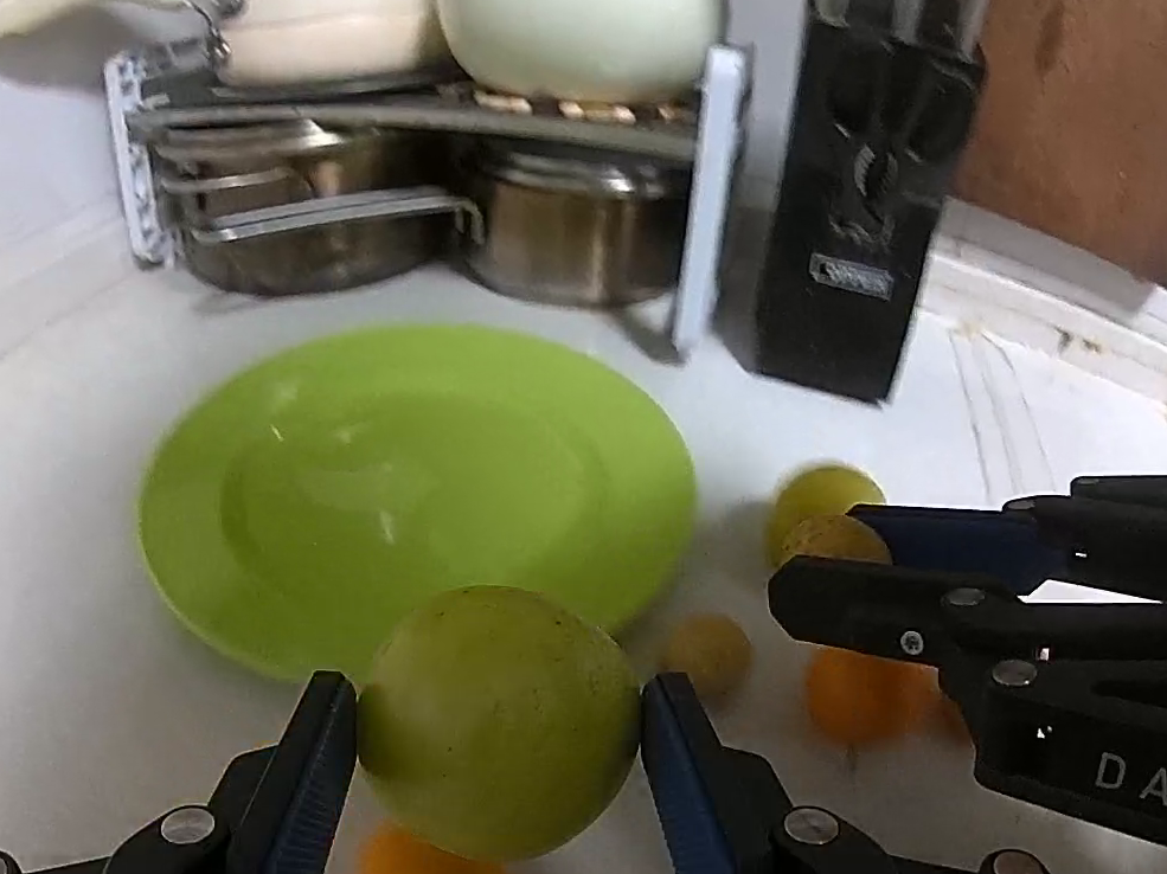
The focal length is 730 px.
Prompt: To grasp the large green apple at (495, 705), what opening width is needed?
Response: About 4.4 cm.

Prompt: What distance is the black knife block at (884, 111) from the camera at?
Response: About 26.2 cm.

Prompt: Give an estimate of the distance between the black knife block at (884, 111) and the green plate at (364, 475).
Response: About 28.7 cm.

